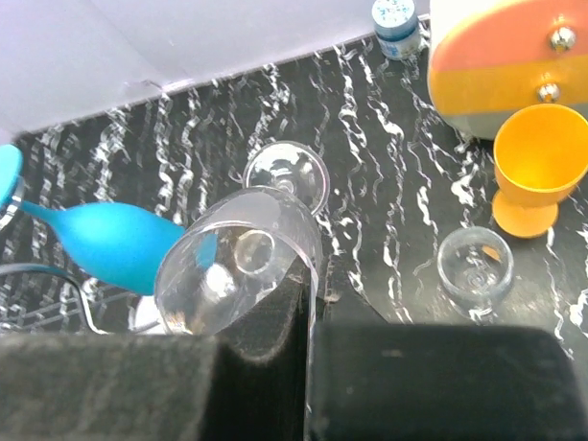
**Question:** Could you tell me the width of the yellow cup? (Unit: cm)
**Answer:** 7.9 centimetres

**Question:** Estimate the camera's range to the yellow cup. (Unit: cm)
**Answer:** 38.6 centimetres

